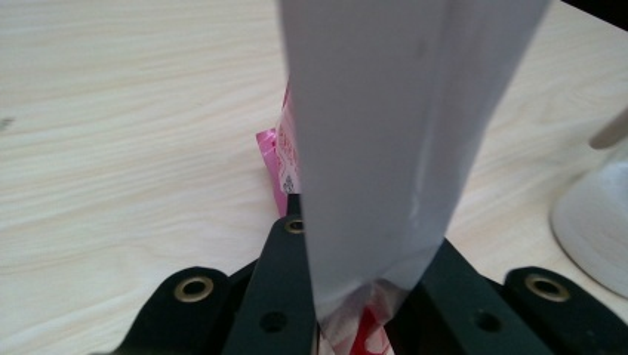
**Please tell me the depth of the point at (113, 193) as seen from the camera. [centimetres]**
19.1 centimetres.

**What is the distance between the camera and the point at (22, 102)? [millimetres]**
232 millimetres.

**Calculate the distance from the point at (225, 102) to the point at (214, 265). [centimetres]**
13.7 centimetres.

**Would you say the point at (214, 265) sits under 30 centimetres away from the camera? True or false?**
True.

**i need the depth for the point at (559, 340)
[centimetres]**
4.9 centimetres.

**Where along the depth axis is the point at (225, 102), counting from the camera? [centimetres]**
25.4 centimetres.

